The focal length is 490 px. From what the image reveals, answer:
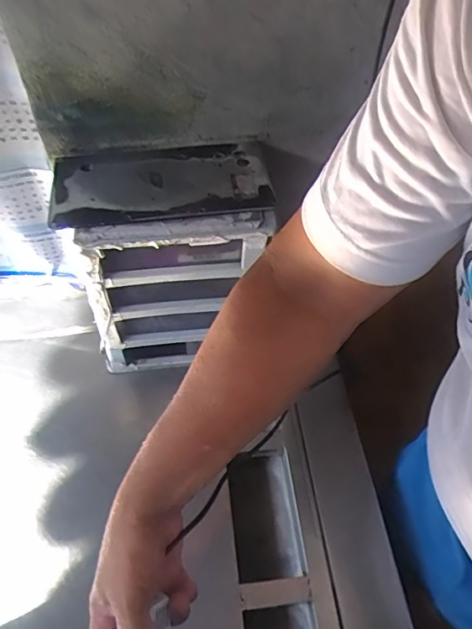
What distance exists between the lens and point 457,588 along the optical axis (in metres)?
0.54

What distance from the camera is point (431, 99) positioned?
0.783ft

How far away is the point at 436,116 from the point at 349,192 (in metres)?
0.07

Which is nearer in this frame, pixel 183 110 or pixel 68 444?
pixel 183 110

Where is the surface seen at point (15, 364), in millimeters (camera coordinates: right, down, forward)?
(-311, 71, 691)

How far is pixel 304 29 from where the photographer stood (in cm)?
50.2

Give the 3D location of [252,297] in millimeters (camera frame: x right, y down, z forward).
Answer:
(12, -13, 356)

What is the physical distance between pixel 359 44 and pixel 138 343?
1.413ft

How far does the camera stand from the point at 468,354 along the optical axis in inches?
13.76

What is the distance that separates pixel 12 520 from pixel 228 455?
349 millimetres

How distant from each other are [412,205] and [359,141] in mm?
51

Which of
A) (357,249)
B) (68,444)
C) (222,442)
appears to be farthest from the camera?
(68,444)

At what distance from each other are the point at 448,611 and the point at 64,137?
2.241 feet

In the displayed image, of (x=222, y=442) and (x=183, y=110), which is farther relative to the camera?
(x=183, y=110)

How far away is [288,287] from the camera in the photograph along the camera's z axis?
13.90 inches

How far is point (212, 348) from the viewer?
36.7cm

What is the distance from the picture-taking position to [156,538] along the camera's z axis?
384 mm

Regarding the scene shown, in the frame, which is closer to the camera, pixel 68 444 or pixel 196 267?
pixel 196 267

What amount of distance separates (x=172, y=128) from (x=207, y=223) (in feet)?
0.45

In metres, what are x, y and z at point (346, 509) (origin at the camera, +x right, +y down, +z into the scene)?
(0.141, 0.250, 0.627)

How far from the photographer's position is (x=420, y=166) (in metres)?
0.26

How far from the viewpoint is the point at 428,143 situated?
252mm

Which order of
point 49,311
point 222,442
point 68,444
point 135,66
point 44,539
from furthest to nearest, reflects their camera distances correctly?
point 49,311, point 68,444, point 44,539, point 135,66, point 222,442
